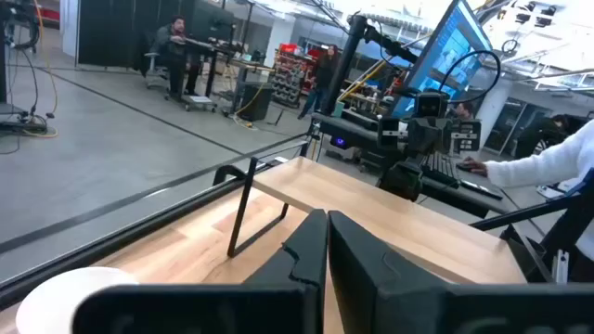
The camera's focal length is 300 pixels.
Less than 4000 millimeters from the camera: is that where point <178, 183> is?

Yes.

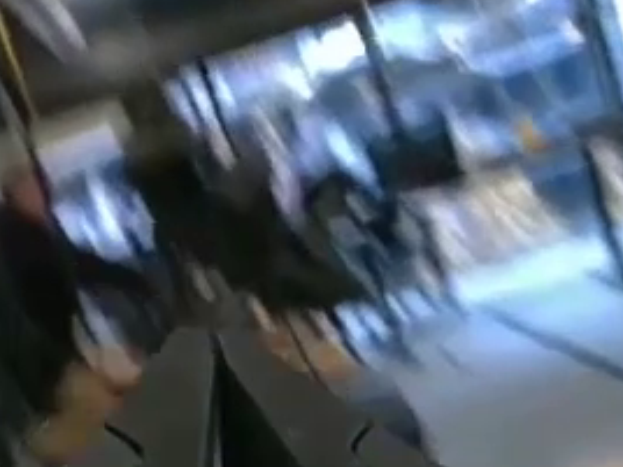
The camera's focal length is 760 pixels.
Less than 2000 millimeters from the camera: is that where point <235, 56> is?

No.

